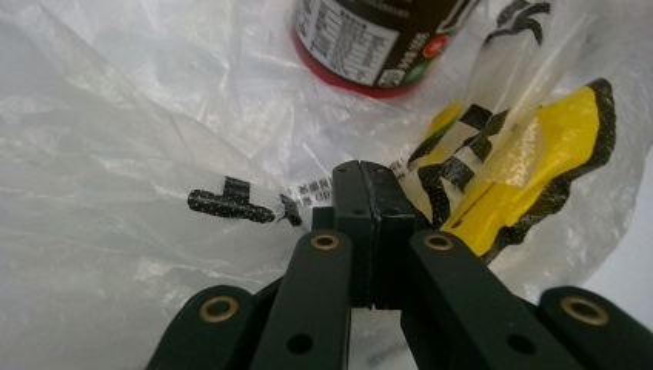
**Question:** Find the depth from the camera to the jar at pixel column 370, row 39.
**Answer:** Approximately 11.0 cm.

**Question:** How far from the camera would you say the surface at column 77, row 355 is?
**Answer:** Maybe 8.2 cm.

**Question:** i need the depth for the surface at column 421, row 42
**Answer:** It's roughly 11.1 cm from the lens.

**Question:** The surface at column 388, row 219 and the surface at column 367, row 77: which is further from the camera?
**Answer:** The surface at column 367, row 77 is further away.

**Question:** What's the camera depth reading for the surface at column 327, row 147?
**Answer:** 12.3 cm.

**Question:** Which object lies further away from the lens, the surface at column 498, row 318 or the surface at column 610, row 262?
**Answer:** Farther: the surface at column 610, row 262

